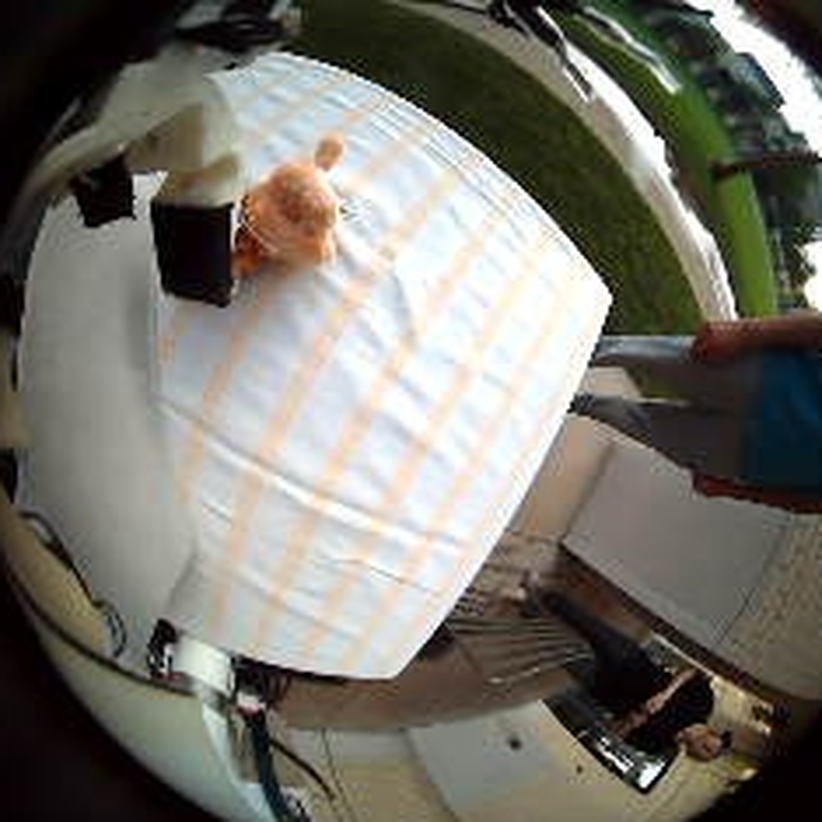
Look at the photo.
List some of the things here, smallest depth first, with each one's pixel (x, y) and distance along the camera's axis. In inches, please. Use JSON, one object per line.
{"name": "orange teddy bear", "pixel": [292, 215], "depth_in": 5.4}
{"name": "striped white tablecloth", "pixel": [351, 438], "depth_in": 8.9}

